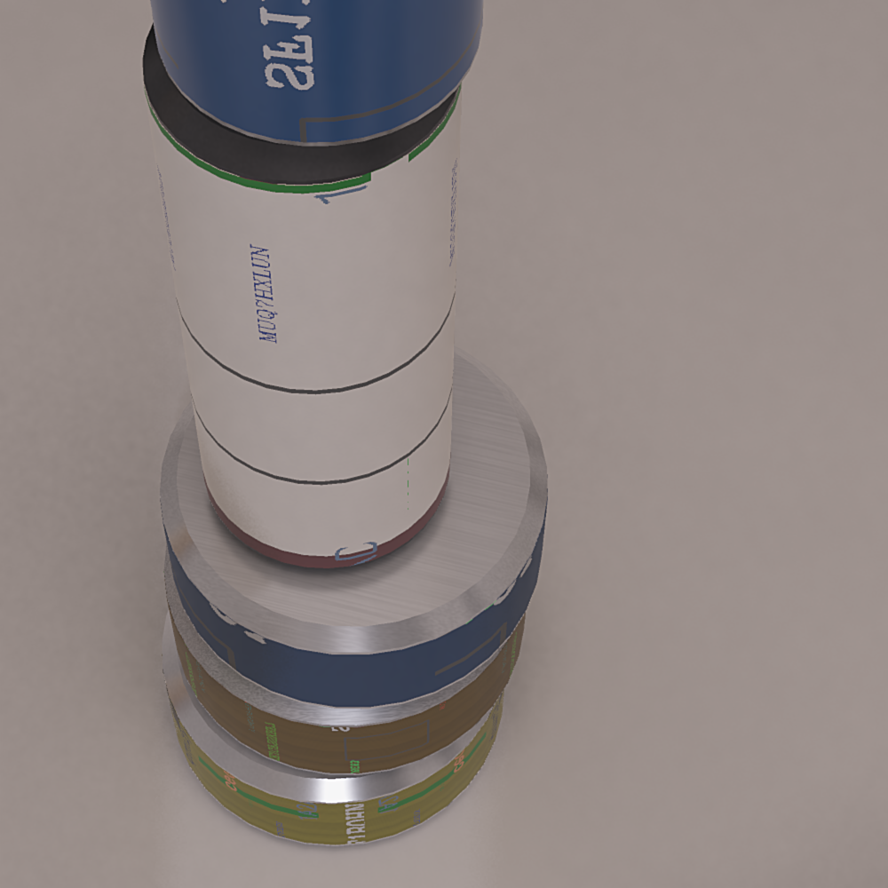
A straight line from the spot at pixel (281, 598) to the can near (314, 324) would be 9 centimeters long.
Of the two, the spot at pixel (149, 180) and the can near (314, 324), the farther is the spot at pixel (149, 180).
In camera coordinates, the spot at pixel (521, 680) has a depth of 55 centimeters.
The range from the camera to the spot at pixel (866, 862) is 53 centimeters.
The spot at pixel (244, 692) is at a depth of 47 centimeters.
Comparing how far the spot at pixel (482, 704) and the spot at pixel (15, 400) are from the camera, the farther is the spot at pixel (15, 400).
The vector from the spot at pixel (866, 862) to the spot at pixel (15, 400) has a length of 26 centimeters.
